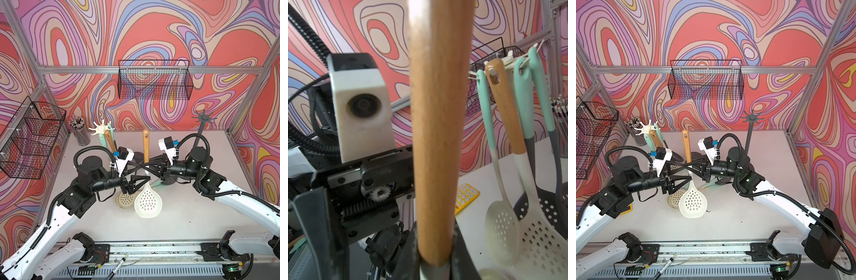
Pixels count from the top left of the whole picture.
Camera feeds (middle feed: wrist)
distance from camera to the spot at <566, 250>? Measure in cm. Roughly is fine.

Somewhere near 23cm.

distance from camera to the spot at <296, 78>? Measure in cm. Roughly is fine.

Somewhere near 55cm.

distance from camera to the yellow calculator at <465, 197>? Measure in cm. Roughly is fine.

Somewhere near 57cm.

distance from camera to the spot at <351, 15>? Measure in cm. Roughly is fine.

Somewhere near 50cm.

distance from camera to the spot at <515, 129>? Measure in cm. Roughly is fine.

Somewhere near 21cm.

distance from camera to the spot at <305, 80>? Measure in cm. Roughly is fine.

Somewhere near 55cm.

